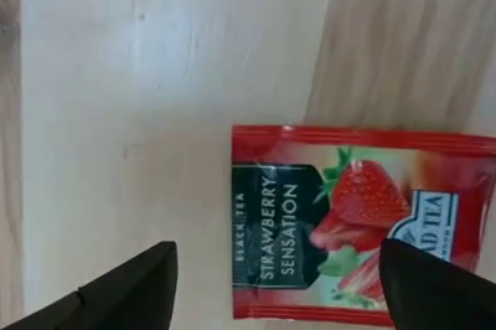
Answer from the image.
Q: From the wrist cam's point of view, where is the red strawberry tea sachet at pixel (366, 222) relative to the gripper's aim, horizontally and vertically?
A: right: 2.8 cm, up: 0.4 cm
Q: How far ahead of the fingertips, in the direction they point, is the red strawberry tea sachet at pixel (366, 222)?
A: 1.7 cm
